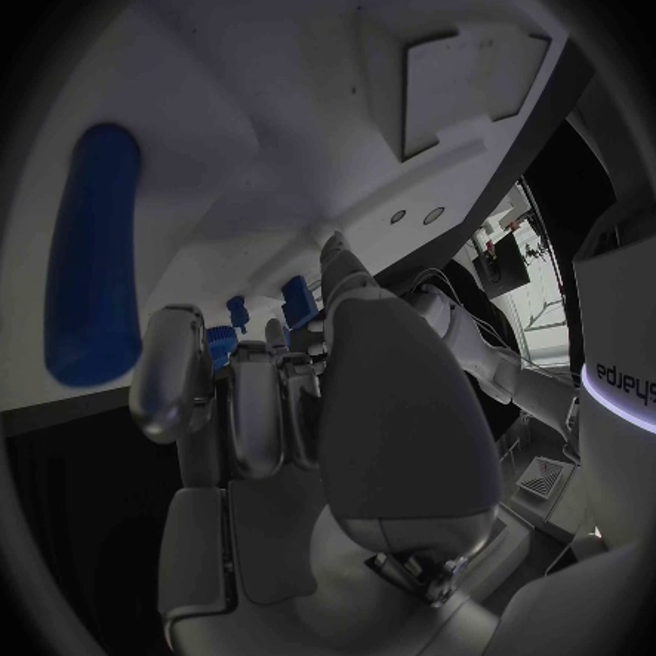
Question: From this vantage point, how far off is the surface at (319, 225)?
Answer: 12.0 cm

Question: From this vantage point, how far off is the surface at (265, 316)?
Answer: 21.4 cm

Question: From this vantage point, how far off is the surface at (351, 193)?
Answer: 10.7 cm

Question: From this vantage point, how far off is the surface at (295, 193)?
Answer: 8.8 cm

